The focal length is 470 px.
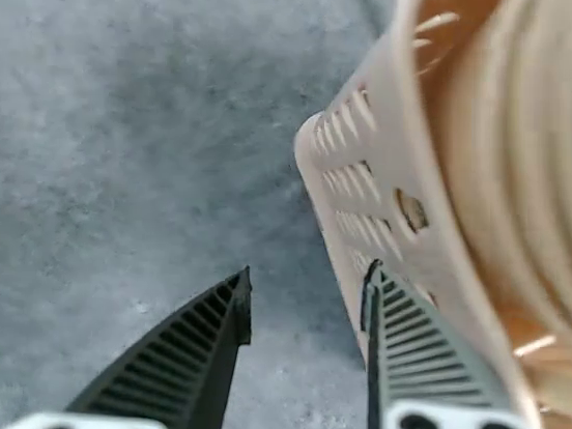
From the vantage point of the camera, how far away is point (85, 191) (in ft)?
0.853

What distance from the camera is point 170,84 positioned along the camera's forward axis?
24.6 cm

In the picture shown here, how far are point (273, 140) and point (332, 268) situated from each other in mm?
73

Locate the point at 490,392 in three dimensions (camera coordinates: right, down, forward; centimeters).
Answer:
(3.6, 3.1, 8.3)

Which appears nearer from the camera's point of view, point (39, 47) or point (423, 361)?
point (423, 361)

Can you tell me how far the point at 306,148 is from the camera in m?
0.233

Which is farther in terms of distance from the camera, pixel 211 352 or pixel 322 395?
pixel 322 395

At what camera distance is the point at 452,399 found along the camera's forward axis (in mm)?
83

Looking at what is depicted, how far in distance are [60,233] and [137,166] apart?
6.1cm

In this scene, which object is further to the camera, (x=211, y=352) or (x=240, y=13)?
(x=240, y=13)

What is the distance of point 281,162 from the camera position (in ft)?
0.795

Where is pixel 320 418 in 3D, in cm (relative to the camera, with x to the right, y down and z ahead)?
(1.9, 10.9, 25.3)

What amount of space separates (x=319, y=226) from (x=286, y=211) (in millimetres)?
19

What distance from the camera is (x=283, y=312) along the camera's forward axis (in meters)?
0.251

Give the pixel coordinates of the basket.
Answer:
[358, 172]

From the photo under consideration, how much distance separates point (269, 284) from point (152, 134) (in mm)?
103

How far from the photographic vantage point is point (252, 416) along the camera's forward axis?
0.258 metres

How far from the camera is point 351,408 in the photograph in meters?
0.250
